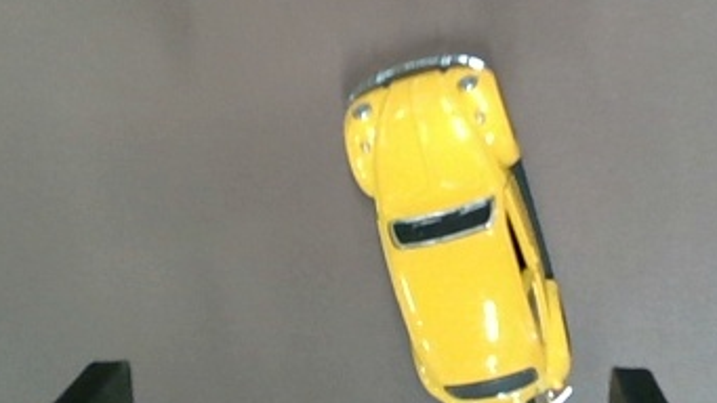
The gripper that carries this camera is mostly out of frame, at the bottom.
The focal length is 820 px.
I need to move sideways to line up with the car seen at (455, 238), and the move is 0.7 inches to the right.
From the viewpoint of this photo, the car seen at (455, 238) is 8.4 inches away.
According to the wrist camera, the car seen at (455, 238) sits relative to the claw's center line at 0.6 inches up.
